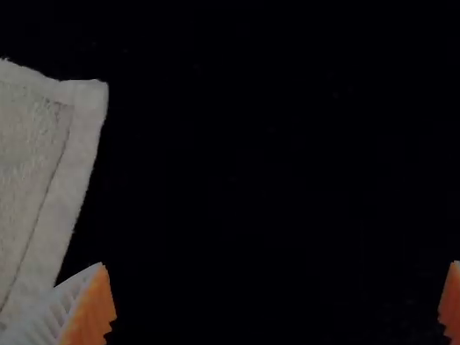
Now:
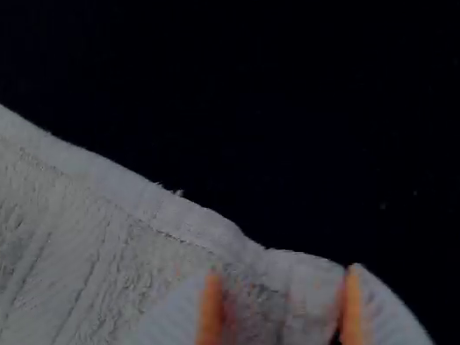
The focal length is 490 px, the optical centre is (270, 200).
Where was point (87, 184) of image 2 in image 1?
out of view
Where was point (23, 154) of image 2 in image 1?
out of view
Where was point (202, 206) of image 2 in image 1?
[18, 66]
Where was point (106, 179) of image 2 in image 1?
out of view
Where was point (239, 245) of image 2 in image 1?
[38, 85]
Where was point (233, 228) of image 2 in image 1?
[36, 76]
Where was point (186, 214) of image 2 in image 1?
[9, 73]
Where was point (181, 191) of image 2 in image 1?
[7, 60]
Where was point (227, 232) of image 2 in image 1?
[32, 78]
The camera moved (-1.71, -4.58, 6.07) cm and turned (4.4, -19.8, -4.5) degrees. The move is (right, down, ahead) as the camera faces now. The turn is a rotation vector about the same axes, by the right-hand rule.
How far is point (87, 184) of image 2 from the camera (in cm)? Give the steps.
Same point in image 1: out of view, so can't triangulate
Depth by eye: about 13.0 cm
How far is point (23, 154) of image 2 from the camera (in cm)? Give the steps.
Same point in image 1: out of view, so can't triangulate
Depth by eye: about 13.5 cm
